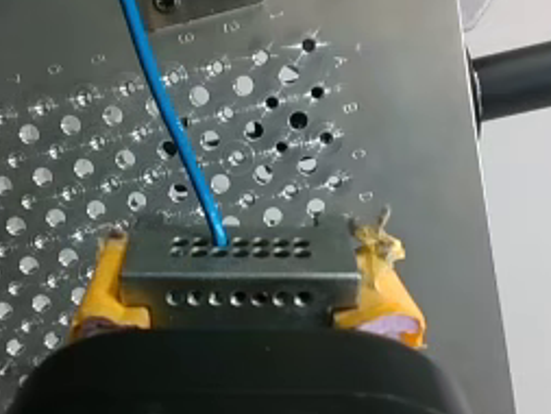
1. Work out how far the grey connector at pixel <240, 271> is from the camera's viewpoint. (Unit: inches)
4.6 inches.
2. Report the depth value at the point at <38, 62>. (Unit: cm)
28.4 centimeters.
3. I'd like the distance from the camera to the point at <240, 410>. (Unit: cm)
7.4 centimeters.
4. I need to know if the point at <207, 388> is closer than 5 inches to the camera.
Yes.
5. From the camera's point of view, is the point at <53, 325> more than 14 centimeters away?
Yes.
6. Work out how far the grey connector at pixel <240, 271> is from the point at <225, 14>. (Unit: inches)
7.3 inches.
